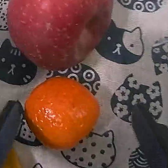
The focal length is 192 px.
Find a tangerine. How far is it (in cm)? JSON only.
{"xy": [62, 112], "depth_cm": 10.4}
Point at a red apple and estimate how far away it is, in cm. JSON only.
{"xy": [59, 11], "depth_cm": 9.4}
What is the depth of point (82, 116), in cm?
10.4
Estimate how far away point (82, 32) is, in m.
0.103
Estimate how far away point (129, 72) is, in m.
0.145
